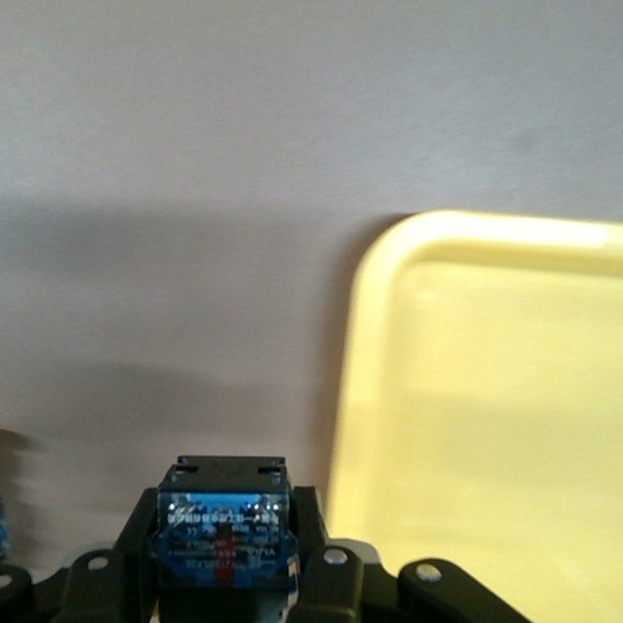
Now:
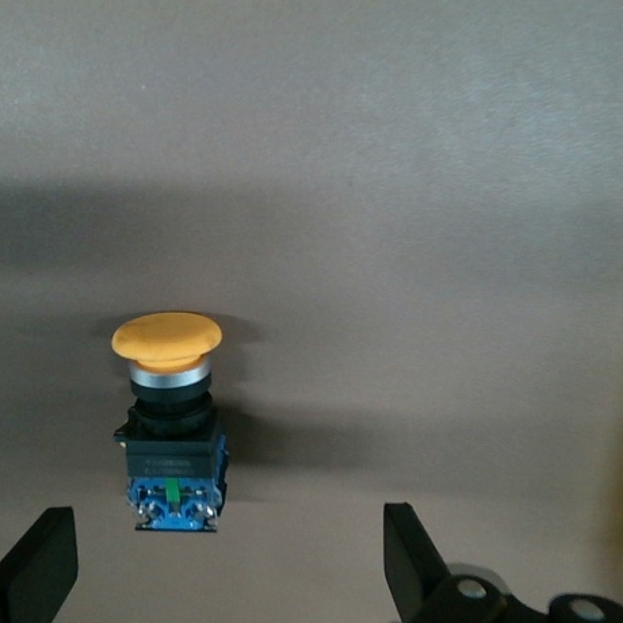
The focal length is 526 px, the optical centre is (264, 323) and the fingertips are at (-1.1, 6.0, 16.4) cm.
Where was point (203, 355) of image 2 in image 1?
out of view
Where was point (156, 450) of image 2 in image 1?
out of view
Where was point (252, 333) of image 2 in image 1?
[19, 444]
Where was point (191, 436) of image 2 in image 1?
out of view
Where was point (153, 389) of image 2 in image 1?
out of view
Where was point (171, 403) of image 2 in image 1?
out of view
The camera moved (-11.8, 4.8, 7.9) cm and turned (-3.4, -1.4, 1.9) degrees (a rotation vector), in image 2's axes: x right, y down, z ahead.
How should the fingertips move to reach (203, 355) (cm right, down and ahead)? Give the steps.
Same point in image 1: out of view, so can't triangulate
Estimated depth ≈ 19.2 cm
Right of the camera = (x - centre x) * depth / focal length = (203 - 264) * 19.2 / 526 = -2.2 cm
Down from the camera = (y - centre y) * depth / focal length = (355 - 323) * 19.2 / 526 = 1.2 cm
From the fingertips = (right, down, depth) - fingertips = (-2.2, 1.2, 19.2) - (-1.1, 6.0, 16.4) = (-1.1, -4.8, 2.8) cm
Is that point where the fingertips would close? no
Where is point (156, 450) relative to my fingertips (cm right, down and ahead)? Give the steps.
Same point in image 1: out of view, so can't triangulate
Estimated depth ≈ 19.3 cm
Right of the camera = (x - centre x) * depth / focal length = (156 - 264) * 19.3 / 526 = -4.0 cm
Down from the camera = (y - centre y) * depth / focal length = (450 - 323) * 19.3 / 526 = 4.7 cm
From the fingertips = (right, down, depth) - fingertips = (-4.0, 4.7, 19.3) - (-1.1, 6.0, 16.4) = (-2.9, -1.3, 2.9) cm
Is that point where the fingertips would close? no
